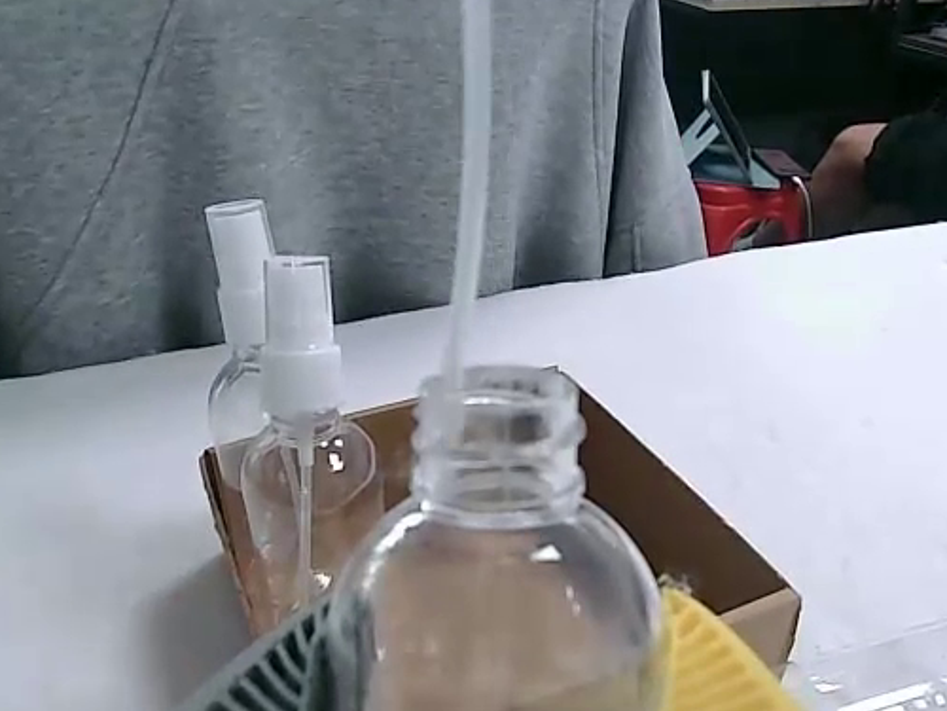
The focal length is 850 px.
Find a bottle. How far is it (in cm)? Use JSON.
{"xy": [495, 622], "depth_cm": 9.9}
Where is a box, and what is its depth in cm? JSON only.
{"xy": [688, 546], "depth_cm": 30.4}
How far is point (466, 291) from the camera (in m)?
0.517
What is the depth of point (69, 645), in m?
0.313
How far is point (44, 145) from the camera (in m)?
0.421
